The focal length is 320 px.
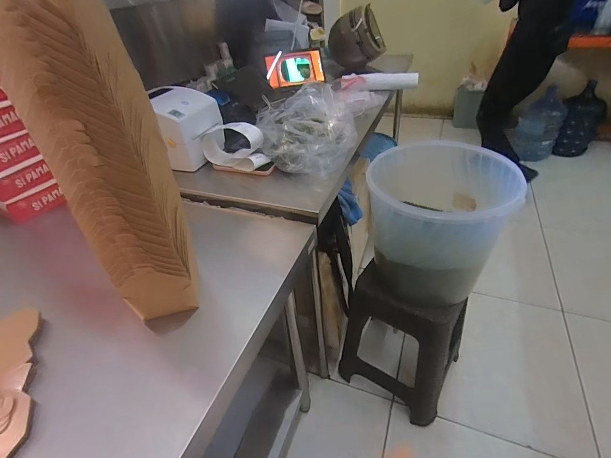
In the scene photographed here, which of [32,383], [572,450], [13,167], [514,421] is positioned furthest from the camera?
[514,421]

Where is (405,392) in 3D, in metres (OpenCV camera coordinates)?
(0.321, 0.524, 1.028)

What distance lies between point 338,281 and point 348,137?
446mm

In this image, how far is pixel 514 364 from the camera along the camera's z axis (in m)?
1.185

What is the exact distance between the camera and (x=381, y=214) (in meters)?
0.753

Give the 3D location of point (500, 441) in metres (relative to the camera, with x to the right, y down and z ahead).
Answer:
(0.614, 0.670, 1.009)

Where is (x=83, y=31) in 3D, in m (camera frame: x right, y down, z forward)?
(-0.208, -0.186, 0.300)

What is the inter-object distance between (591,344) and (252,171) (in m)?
1.399

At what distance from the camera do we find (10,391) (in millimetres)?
422

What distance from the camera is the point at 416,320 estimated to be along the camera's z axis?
0.869m

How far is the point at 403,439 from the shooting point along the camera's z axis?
104.9 cm

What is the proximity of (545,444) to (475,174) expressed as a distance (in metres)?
0.905

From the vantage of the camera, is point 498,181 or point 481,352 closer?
point 498,181

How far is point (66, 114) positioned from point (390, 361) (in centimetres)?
132.4

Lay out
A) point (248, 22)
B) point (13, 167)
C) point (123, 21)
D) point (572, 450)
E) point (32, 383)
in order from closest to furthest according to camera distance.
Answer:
point (32, 383) → point (13, 167) → point (572, 450) → point (123, 21) → point (248, 22)

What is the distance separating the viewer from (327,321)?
3.419 feet

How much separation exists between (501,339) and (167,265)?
4.278 feet

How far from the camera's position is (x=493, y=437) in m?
1.019

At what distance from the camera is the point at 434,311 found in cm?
84.2

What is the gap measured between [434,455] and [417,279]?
61.5cm

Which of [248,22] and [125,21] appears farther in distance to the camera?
[248,22]

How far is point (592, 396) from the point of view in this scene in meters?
1.145
